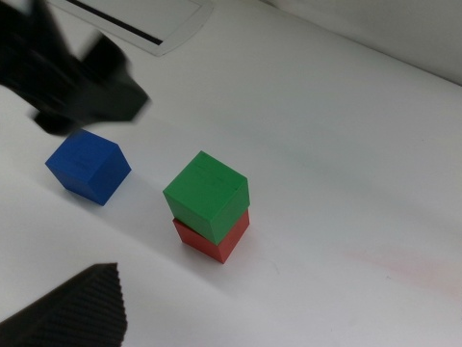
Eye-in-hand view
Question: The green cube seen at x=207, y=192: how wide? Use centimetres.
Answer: approx. 6.9cm

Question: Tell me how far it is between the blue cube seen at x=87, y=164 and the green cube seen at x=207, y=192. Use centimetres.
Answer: approx. 15.1cm

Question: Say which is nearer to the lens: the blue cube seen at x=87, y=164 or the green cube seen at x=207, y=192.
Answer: the green cube

